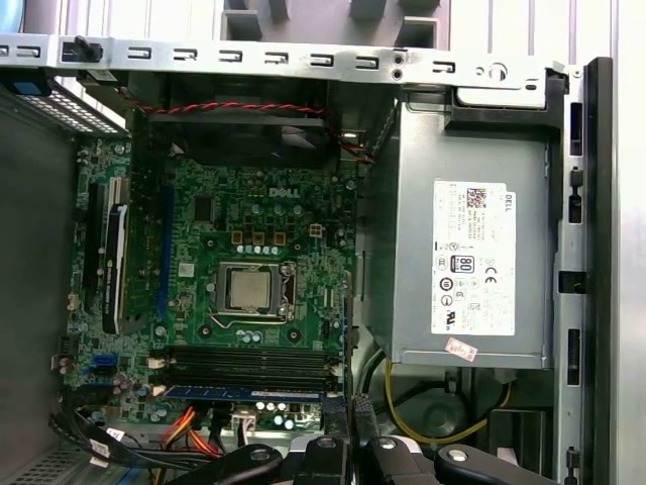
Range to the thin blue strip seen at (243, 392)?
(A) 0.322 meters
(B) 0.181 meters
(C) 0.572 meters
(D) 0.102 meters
(A)

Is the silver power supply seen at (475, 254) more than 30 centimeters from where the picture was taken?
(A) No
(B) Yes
(A)

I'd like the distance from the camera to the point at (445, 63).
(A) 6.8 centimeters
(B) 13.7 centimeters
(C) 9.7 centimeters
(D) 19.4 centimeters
(D)

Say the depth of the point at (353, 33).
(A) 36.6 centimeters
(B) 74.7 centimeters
(A)

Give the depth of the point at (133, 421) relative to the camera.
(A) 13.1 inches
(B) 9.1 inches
(A)

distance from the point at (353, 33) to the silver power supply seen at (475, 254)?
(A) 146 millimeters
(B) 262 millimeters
(B)

